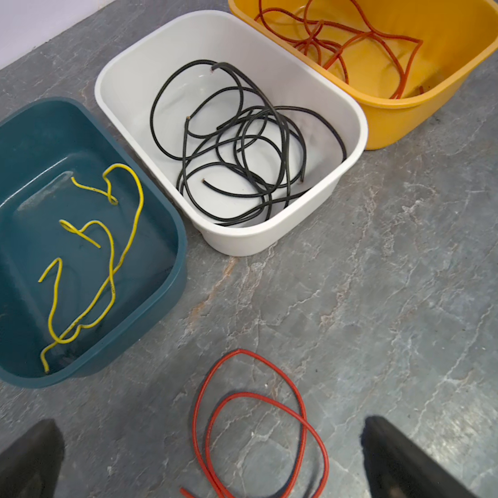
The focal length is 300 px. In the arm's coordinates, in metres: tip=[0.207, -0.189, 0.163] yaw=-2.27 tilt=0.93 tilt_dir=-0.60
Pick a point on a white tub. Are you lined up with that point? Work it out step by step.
White tub: at (206, 34)
Spot straight below the gripper: (229, 430)
Error right in the image ≈ -0.006 m
Error up in the image ≈ 0.362 m
Image right, in the arm's axes = (cos(yaw), sin(yaw)) = (cos(-2.27), sin(-2.27)) = (-0.644, -0.765)
Image up, in the arm's axes = (-sin(yaw), cos(yaw)) = (0.765, -0.644)
Move = error right · image right + error up · image up = -0.006 · (-0.644, -0.765) + 0.362 · (0.765, -0.644) = (0.281, -0.229) m
New position = tip + move = (0.207, -0.189) + (0.281, -0.229) = (0.488, -0.418) m
Distance to move = √(0.281² + (-0.229)²) = 0.362 m
Lined up (within 0.02 m)? 0.362 ≥ 0.02, so no
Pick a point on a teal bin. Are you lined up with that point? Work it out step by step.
Teal bin: at (3, 193)
Spot straight below the gripper: (229, 430)
Error right in the image ≈ -0.235 m
Error up in the image ≈ 0.216 m
Image right, in the arm's axes = (cos(yaw), sin(yaw)) = (cos(-2.27), sin(-2.27)) = (-0.644, -0.765)
Image up, in the arm's axes = (-sin(yaw), cos(yaw)) = (0.765, -0.644)
Move = error right · image right + error up · image up = -0.235 · (-0.644, -0.765) + 0.216 · (0.765, -0.644) = (0.317, 0.041) m
New position = tip + move = (0.207, -0.189) + (0.317, 0.041) = (0.524, -0.148) m
Distance to move = √(0.317² + 0.041²) = 0.320 m
Lined up (within 0.02 m)? 0.320 ≥ 0.02, so no
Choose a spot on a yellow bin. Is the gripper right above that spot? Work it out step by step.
Yellow bin: at (461, 28)
Spot straight below the gripper: (229, 430)
Error right in the image ≈ 0.241 m
Error up in the image ≈ 0.322 m
Image right, in the arm's axes = (cos(yaw), sin(yaw)) = (cos(-2.27), sin(-2.27)) = (-0.644, -0.765)
Image up, in the arm's axes = (-sin(yaw), cos(yaw)) = (0.765, -0.644)
Move = error right · image right + error up · image up = 0.241 · (-0.644, -0.765) + 0.322 · (0.765, -0.644) = (0.091, -0.392) m
New position = tip + move = (0.207, -0.189) + (0.091, -0.392) = (0.298, -0.581) m
Distance to move = √(0.091² + (-0.392)²) = 0.402 m
Lined up (within 0.02 m)? 0.402 ≥ 0.02, so no
